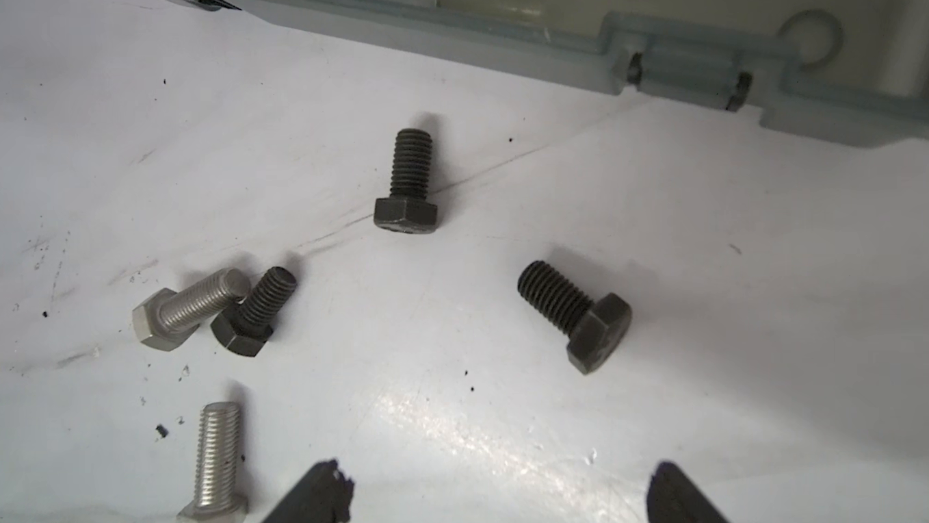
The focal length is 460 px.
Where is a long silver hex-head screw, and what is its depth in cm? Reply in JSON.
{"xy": [213, 515], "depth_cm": 19.4}
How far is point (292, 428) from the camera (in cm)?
20.0
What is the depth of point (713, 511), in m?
0.077
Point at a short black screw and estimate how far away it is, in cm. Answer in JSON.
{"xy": [404, 212], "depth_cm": 15.4}
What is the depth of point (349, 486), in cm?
18.9
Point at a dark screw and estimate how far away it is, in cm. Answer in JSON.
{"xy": [596, 324], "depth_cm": 12.9}
